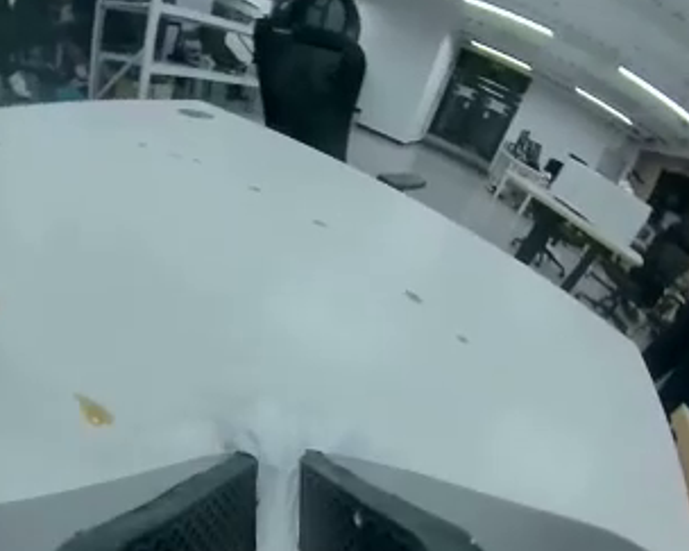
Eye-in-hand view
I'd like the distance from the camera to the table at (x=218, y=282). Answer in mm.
Roughly 182 mm.

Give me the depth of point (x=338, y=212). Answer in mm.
About 332 mm from the camera.

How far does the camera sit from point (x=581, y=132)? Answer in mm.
About 4511 mm from the camera.

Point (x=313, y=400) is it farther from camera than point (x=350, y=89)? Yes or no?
no

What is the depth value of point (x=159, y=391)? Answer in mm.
The camera is 116 mm from point (x=159, y=391).

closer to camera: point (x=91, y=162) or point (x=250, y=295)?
The nearer one is point (x=250, y=295).

